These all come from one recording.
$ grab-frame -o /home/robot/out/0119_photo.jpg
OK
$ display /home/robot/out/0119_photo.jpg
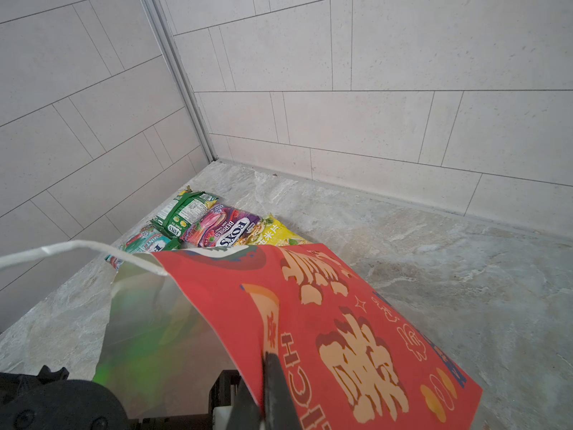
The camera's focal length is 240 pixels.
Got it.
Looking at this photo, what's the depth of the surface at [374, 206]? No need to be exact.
543 mm.
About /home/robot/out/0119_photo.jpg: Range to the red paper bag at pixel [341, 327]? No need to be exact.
148 mm.
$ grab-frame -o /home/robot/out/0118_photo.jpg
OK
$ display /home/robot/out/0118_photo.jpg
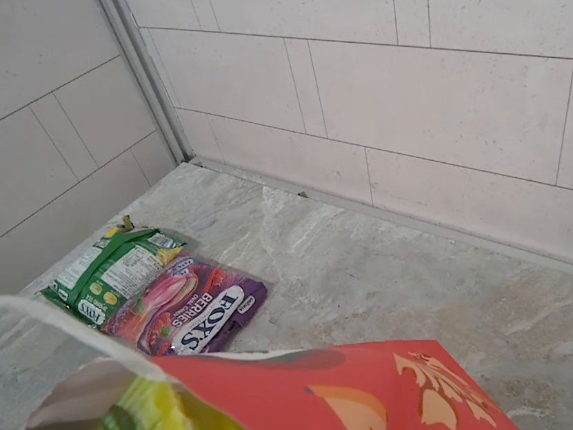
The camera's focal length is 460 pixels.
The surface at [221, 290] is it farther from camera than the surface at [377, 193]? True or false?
False.
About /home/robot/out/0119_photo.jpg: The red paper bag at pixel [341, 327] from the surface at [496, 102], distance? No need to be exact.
424 mm.
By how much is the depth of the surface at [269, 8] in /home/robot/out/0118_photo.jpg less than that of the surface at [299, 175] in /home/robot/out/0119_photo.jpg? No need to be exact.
113 mm.
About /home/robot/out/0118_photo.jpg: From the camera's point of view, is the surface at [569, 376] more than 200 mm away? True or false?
True.
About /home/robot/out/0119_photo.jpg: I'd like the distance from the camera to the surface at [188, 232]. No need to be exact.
567 mm.
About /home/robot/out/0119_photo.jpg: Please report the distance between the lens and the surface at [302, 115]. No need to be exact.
588 mm.
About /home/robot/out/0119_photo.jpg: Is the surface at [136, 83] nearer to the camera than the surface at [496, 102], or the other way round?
The surface at [496, 102].
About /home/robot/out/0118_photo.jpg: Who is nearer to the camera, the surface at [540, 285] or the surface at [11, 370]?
The surface at [540, 285].
